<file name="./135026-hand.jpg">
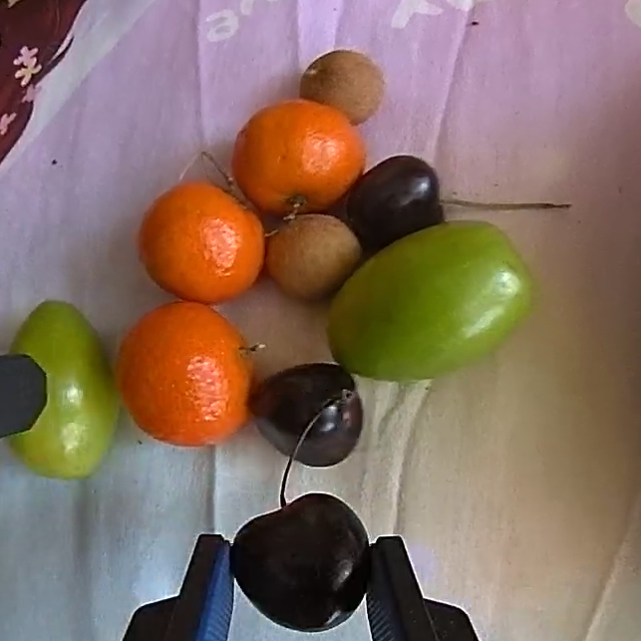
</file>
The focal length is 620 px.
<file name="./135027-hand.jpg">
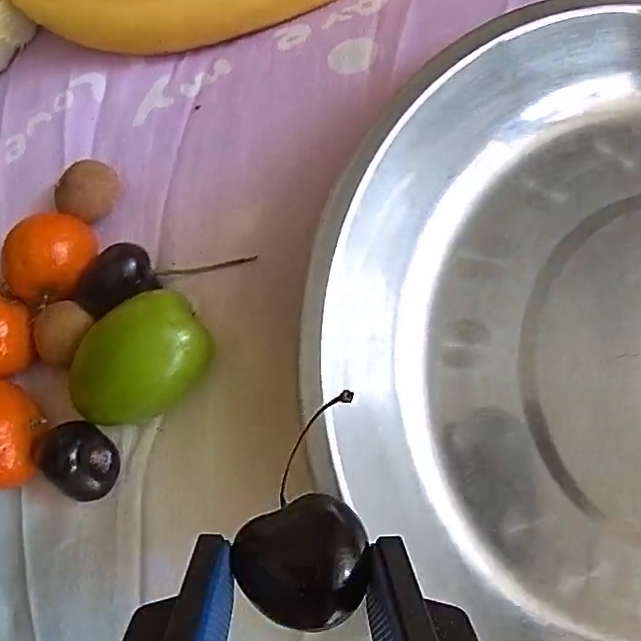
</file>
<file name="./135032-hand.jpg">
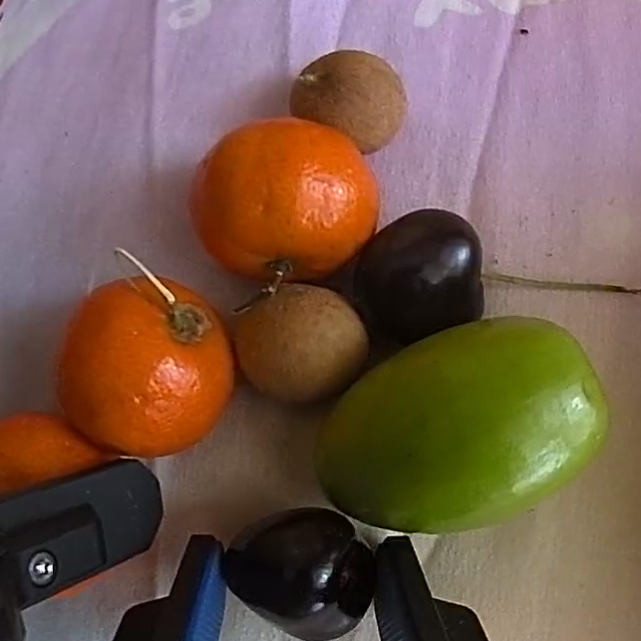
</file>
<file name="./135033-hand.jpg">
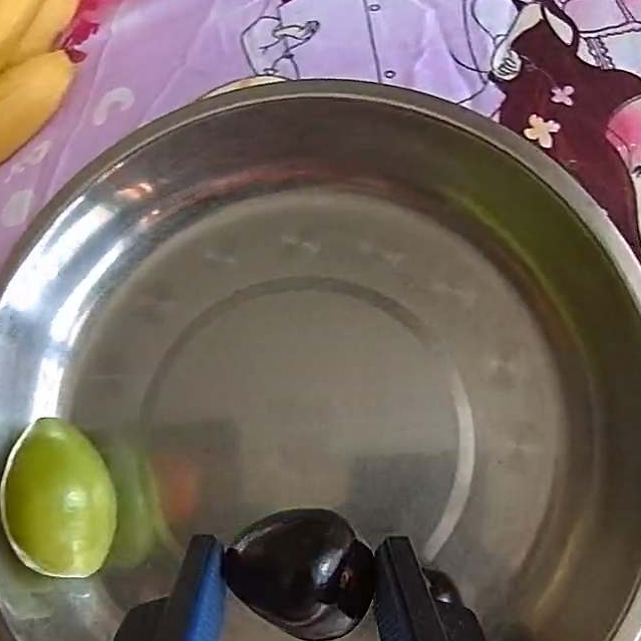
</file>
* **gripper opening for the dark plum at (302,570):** 3cm.
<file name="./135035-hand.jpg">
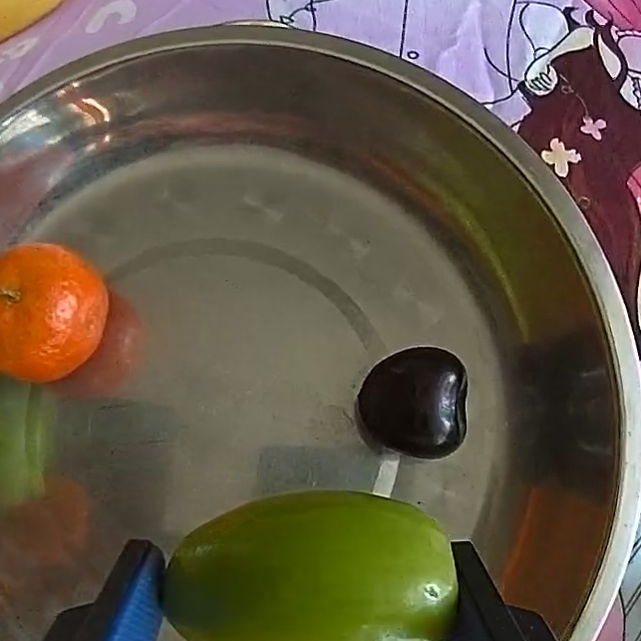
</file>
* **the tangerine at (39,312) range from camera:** 15cm.
